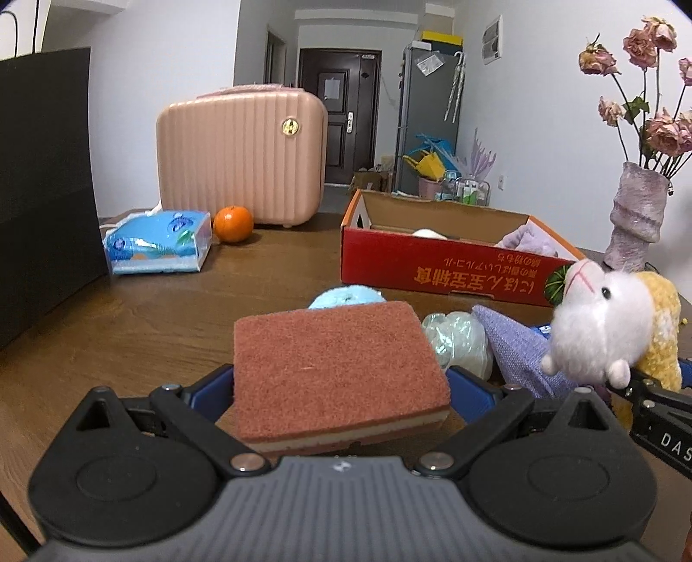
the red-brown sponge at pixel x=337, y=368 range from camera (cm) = 13.7
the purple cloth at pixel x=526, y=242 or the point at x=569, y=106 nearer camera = purple cloth at pixel x=526, y=242
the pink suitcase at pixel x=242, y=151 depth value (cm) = 47.5
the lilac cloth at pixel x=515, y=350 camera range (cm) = 20.3
